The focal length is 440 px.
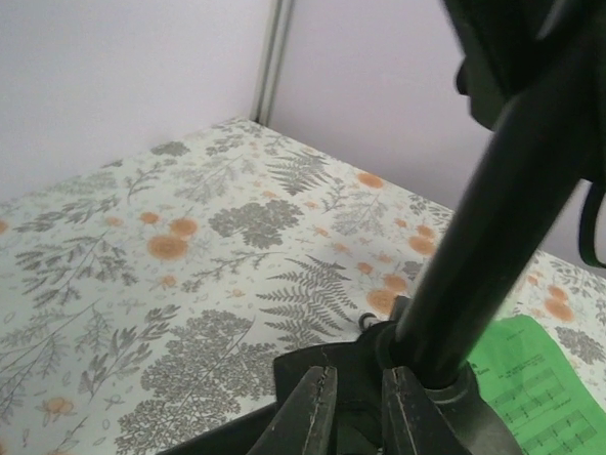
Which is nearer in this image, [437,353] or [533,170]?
[533,170]

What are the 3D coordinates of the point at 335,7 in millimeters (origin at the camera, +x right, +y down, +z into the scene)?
(54, -357, 720)

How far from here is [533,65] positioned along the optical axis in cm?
7.2

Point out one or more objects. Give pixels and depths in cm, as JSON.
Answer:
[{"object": "tripod collar", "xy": [448, 397], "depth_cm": 10.6}]

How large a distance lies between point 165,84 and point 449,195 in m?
0.48

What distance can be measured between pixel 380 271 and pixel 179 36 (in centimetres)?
40.1

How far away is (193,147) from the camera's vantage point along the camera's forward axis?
680mm

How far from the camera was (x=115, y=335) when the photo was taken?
0.38 m

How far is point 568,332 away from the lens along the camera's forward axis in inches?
20.06

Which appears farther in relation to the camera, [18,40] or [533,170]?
[18,40]

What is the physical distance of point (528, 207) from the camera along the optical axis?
7.8 centimetres

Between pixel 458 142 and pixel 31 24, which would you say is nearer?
pixel 31 24

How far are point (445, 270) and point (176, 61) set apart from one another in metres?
0.60

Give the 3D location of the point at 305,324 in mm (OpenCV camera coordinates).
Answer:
(4, 94, 431)

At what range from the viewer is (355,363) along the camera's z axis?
0.11 m

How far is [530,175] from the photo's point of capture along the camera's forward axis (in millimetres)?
75

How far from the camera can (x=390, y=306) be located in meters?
0.48

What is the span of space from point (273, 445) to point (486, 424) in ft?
0.23
